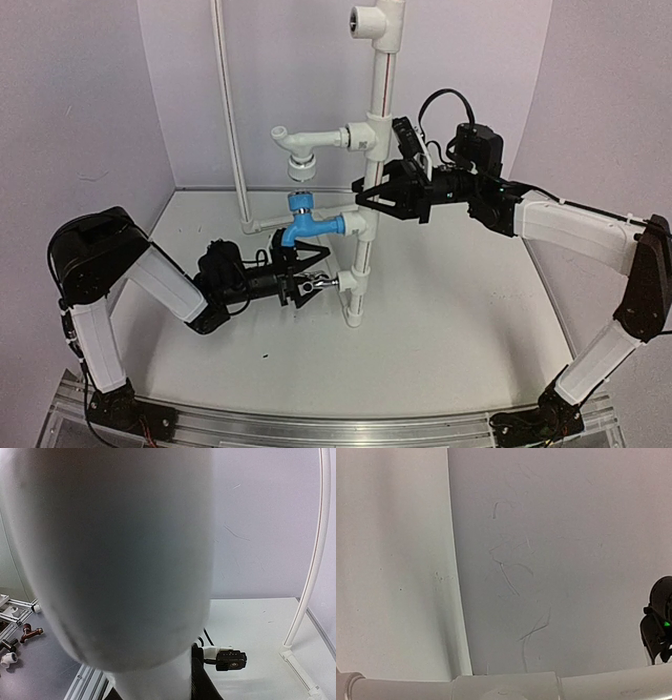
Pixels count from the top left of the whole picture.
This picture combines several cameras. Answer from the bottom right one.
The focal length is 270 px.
Is the spot at (345,597) nearer to the point the photo was taken from than the spot at (627,531)?
A) Yes
B) No
A
Could you estimate how far the spot at (596,665) is from the camera?
A) 1.441 metres
B) 0.673 metres
C) 3.085 metres
B
The spot at (361,500) or the spot at (657,673): which one is nearer the camera?
A) the spot at (657,673)
B) the spot at (361,500)
A
Please tell me the depth of the spot at (528,675) as seen from the camera.
A) 0.097 metres
B) 0.144 metres
B
Can you tell how far the spot at (663,680) is from the camera?
A) 0.129 metres
B) 0.201 metres
C) 0.490 metres
D) 0.314 metres
A
Kindly provide the distance between the spot at (596,665) and the spot at (663,680).
A) 0.297 metres
B) 0.600 metres
C) 0.853 metres
D) 0.422 metres
B
